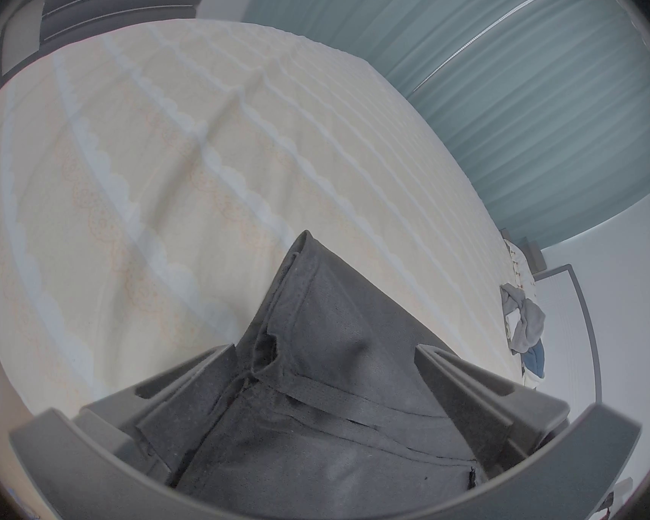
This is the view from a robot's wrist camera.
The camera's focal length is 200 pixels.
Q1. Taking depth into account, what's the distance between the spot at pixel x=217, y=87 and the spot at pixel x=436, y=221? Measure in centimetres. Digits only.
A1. 39.1

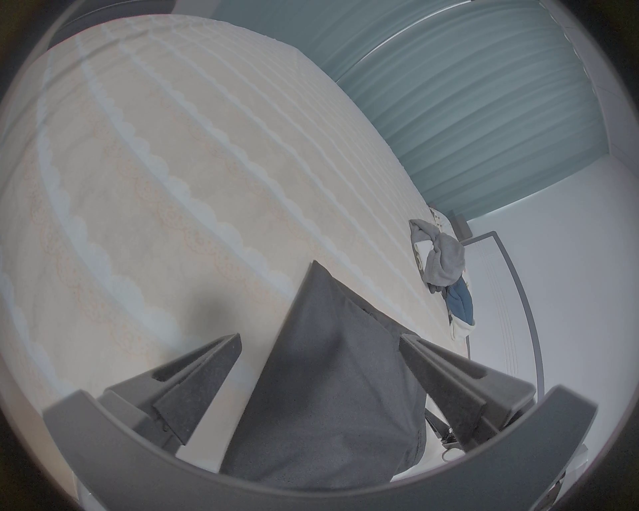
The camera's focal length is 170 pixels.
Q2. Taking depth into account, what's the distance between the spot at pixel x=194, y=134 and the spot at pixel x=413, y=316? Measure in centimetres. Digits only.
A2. 44.5

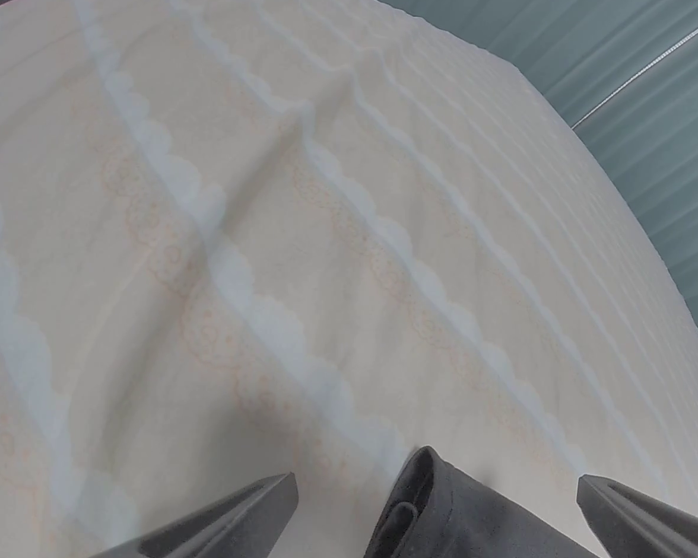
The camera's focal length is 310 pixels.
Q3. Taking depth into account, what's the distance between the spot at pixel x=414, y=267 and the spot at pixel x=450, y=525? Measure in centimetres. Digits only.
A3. 11.6

